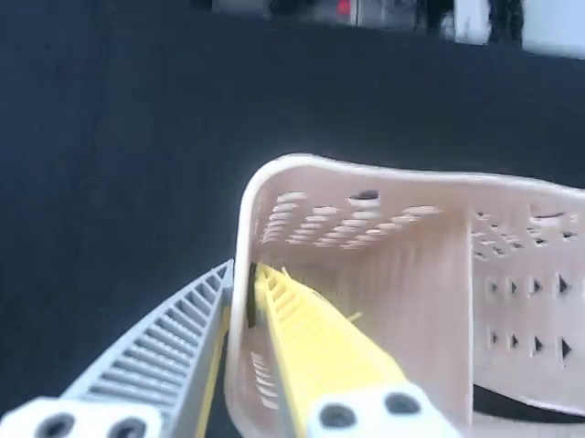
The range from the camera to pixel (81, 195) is 281 millimetres.
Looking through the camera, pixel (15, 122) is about 292 millimetres away.
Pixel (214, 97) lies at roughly 302 millimetres from the camera.
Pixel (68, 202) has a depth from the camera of 279 millimetres.
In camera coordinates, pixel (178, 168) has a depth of 290 millimetres.
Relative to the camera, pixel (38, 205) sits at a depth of 278 millimetres.
